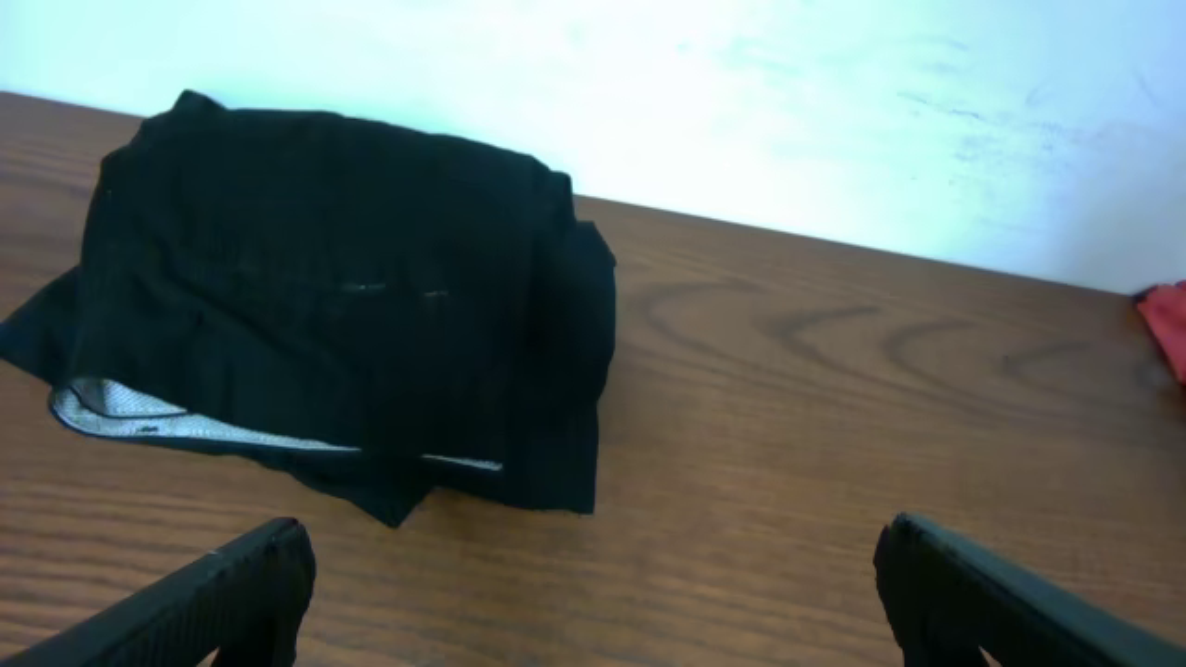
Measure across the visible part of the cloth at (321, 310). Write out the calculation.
Real span ≈ 28.8 cm
Opposite edges: (80, 263), (607, 366)
Span in the image = √((607 − 80)² + (366 − 263)²) = 537 px
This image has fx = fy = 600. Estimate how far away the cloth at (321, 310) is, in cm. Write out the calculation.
Depth = focal length × real span / span in the image = 600 × 28.8 / 537 = 32.2 cm
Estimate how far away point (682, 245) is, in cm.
48.5
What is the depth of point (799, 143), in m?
0.438
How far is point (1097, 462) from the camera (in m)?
0.456
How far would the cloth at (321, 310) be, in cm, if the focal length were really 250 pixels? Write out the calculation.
Depth = focal length × real span / span in the image = 250 × 28.8 / 537 = 13.4 cm
